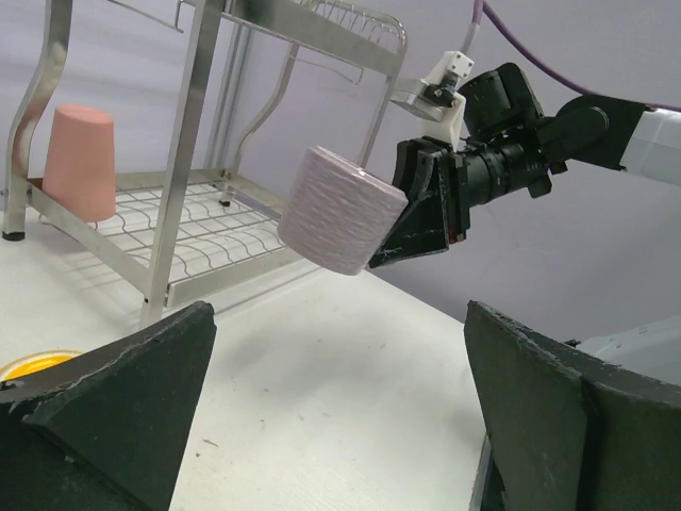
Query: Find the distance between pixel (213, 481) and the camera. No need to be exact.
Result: Approx. 345 mm
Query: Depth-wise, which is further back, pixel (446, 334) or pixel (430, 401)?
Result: Pixel (446, 334)
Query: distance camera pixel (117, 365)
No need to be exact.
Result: Approx. 87 mm
